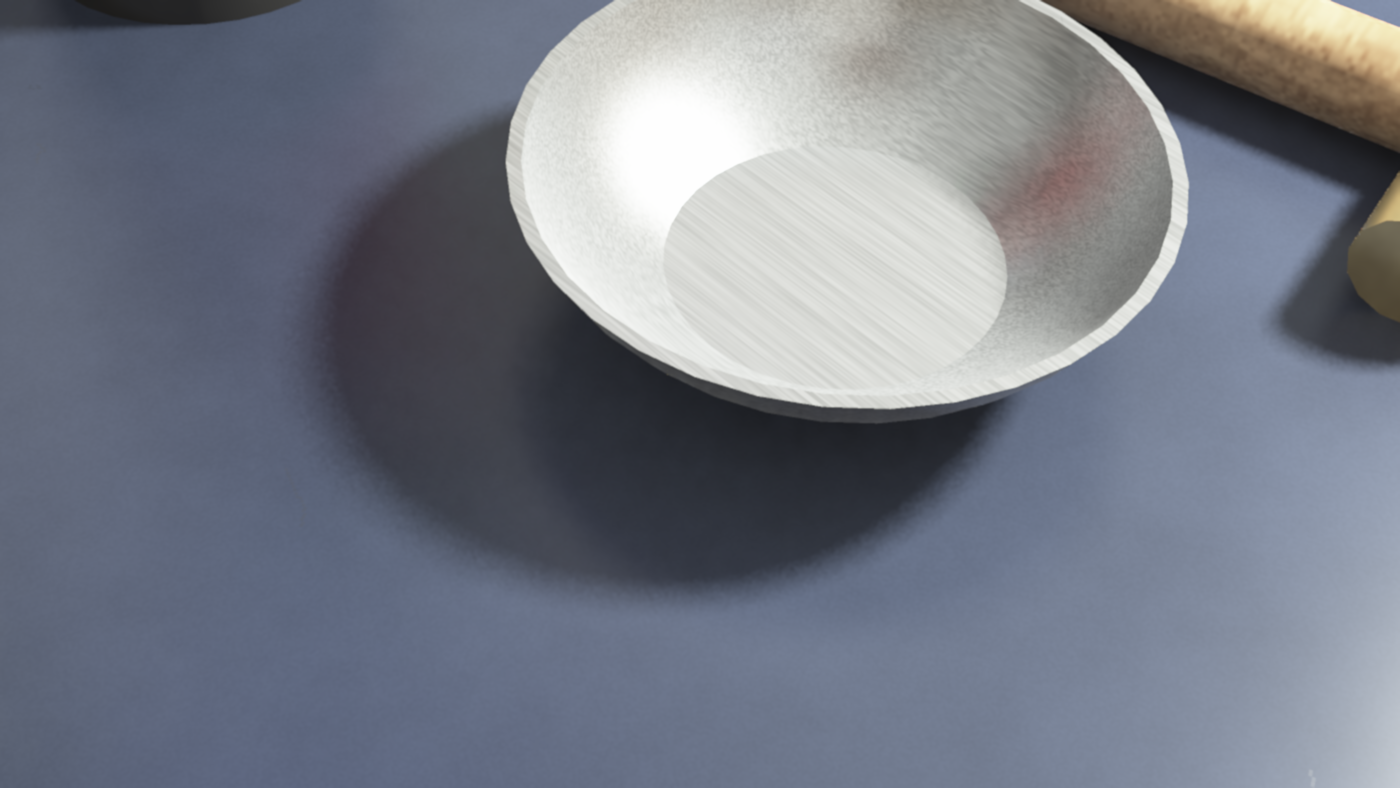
Prompt: What's the 3D distance the spot at pixel <156, 771> to the bowl near <848, 196>? Tell me briefly.
Response: My estimate is 19 cm.

Prompt: How far does the camera sit from the bowl near <848, 196>? Tell me briefly.
Response: 40 cm from the camera.

Prompt: As seen in the photo, which lies farther from the camera: the spot at pixel <1050, 648> or the spot at pixel <1182, 264>? Tell me briefly.
Response: The more distant is the spot at pixel <1182, 264>.

Prompt: The spot at pixel <156, 771> is how far from the camera? Tell me briefly.
Response: 31 cm.

Prompt: Looking at this photo, is the spot at pixel <807, 782> farther from the camera than the spot at pixel <351, 209>? (Y/N)
Response: N

Prompt: Determine whether the spot at pixel <407, 356> is positioned at a distance of less than 70 cm from the camera. (Y/N)
Response: Y

Prompt: Give the depth of the spot at pixel <855, 212> relative to the camera. Tell me briefly.
Response: Estimated at 40 cm.

